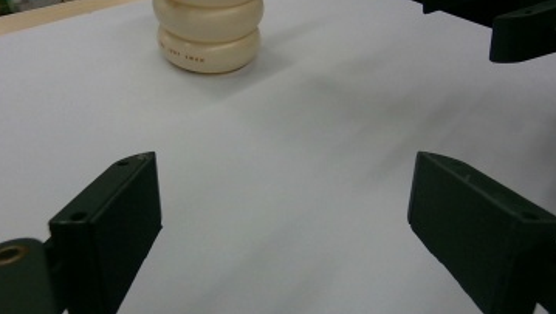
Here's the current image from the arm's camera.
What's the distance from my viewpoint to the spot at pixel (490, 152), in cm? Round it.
Approximately 29 cm.
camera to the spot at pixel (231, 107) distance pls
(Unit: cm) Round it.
About 29 cm.
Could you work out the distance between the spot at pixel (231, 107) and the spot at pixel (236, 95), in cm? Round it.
They're about 2 cm apart.
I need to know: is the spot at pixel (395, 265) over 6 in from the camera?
yes
